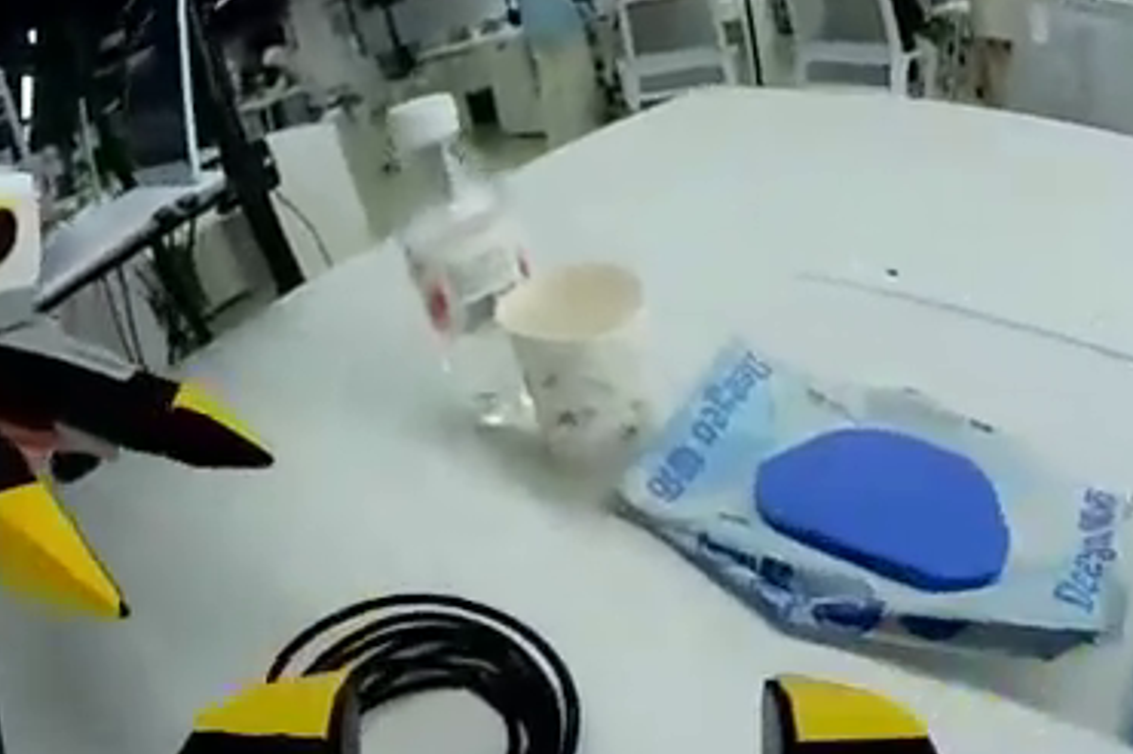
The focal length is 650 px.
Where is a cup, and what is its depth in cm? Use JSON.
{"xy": [589, 412], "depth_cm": 28.3}
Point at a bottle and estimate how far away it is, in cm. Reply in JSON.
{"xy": [466, 258], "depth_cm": 29.6}
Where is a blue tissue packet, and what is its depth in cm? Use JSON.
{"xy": [1051, 599], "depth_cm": 15.3}
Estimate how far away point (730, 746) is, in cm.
18.3
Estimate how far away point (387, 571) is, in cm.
28.3
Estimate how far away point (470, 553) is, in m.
0.283
